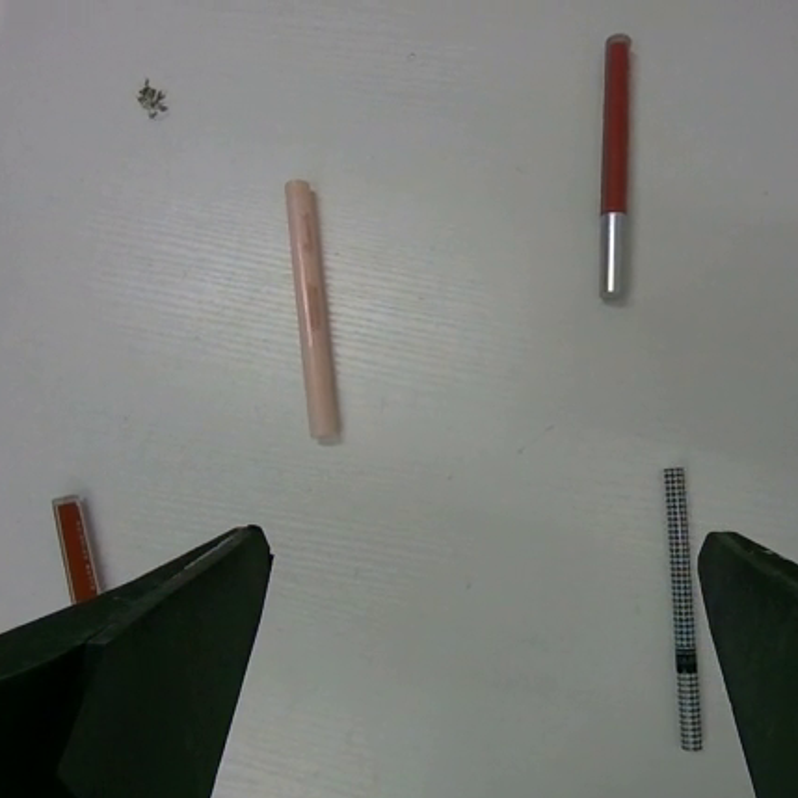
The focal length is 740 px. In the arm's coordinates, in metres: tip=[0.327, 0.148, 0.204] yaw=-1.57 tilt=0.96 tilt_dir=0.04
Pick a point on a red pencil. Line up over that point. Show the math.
Red pencil: pixel (612, 168)
Going straight down, the gripper lands at: (512, 532)
Gap right in the image ≈ 0.051 m
Gap up in the image ≈ 0.174 m
Image right, in the arm's axes = (cos(yaw), sin(yaw)) = (cos(-1.57), sin(-1.57)) = (0.001, -1.000)
Image up, in the arm's axes = (-sin(yaw), cos(yaw)) = (1.000, 0.001)
Move = gap right × image right + gap up × image up = 0.051 × (0.001, -1.000) + 0.174 × (1.000, 0.001) = (0.174, -0.051) m
New position = tip + move = (0.327, 0.148) + (0.174, -0.051) = (0.501, 0.097) m
Length of the move = √(0.174² + (-0.051)²) = 0.181 m
Lined up before moving (within 0.02 m)? 0.181 ≥ 0.02, so no
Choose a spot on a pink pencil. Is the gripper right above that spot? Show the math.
Pink pencil: pixel (315, 307)
Going straight down, the gripper lands at: (512, 532)
Gap right in the image ≈ -0.094 m
Gap up in the image ≈ 0.110 m
Image right, in the arm's axes = (cos(yaw), sin(yaw)) = (cos(-1.57), sin(-1.57)) = (0.001, -1.000)
Image up, in the arm's axes = (-sin(yaw), cos(yaw)) = (1.000, 0.001)
Move = gap right × image right + gap up × image up = -0.094 × (0.001, -1.000) + 0.110 × (1.000, 0.001) = (0.110, 0.094) m
New position = tip + move = (0.327, 0.148) + (0.110, 0.094) = (0.437, 0.242) m
Length of the move = √(0.110² + 0.094²) = 0.145 m
Lined up (within 0.02 m)? 0.145 ≥ 0.02, so no
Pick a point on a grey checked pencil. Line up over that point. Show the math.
Grey checked pencil: pixel (685, 609)
Going straight down, the gripper lands at: (512, 532)
Gap right in the image ≈ 0.079 m
Gap up in the image ≈ -0.035 m
Image right, in the arm's axes = (cos(yaw), sin(yaw)) = (cos(-1.57), sin(-1.57)) = (0.001, -1.000)
Image up, in the arm's axes = (-sin(yaw), cos(yaw)) = (1.000, 0.001)
Move = gap right × image right + gap up × image up = 0.079 × (0.001, -1.000) + (-0.035) × (1.000, 0.001) = (-0.035, -0.079) m
New position = tip + move = (0.327, 0.148) + (-0.035, -0.079) = (0.292, 0.069) m
Length of the move = √((-0.035)² + (-0.079)²) = 0.086 m
Lined up before moving (within 0.02 m)? 0.086 ≥ 0.02, so no
